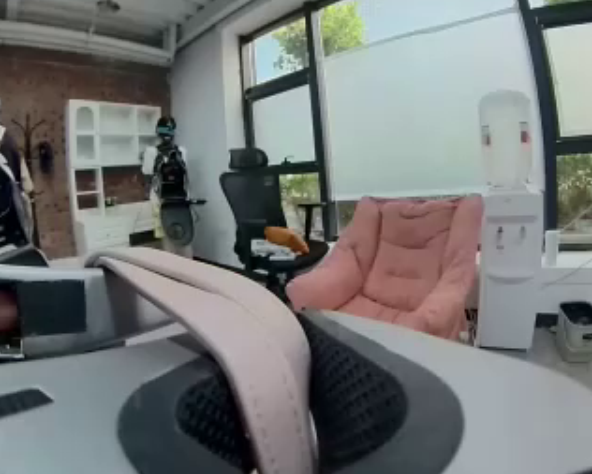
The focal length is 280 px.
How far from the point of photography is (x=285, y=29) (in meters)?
2.359

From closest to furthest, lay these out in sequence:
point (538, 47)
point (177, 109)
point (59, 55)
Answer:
point (538, 47) → point (59, 55) → point (177, 109)

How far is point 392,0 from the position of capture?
170.3 centimetres

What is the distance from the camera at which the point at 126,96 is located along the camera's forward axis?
282.4 cm

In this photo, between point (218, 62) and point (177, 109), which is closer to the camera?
point (218, 62)

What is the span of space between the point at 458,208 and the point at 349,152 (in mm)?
1312

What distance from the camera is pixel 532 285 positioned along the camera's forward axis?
119.3 centimetres

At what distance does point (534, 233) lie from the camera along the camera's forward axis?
1.138 meters

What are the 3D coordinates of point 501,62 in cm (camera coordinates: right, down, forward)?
(141.0, -110.5, 141.8)

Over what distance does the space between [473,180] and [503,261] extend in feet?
2.530

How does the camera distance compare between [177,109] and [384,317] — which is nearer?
[384,317]

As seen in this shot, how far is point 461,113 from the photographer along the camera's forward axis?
169.3 centimetres

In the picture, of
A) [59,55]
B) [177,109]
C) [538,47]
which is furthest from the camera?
[177,109]

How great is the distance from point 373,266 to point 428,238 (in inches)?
11.61

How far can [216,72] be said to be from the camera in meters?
2.622

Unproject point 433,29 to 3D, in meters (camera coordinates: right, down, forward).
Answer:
(1.043, -1.492, 1.604)

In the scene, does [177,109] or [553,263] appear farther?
[177,109]

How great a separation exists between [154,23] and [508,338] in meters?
4.358

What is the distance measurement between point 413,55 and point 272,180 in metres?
1.498

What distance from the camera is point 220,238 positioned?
3.171m

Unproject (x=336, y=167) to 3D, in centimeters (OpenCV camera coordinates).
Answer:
(35.8, -60.2, 242.9)

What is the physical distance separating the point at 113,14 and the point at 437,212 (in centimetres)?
365.1

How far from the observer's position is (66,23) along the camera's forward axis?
6.770ft
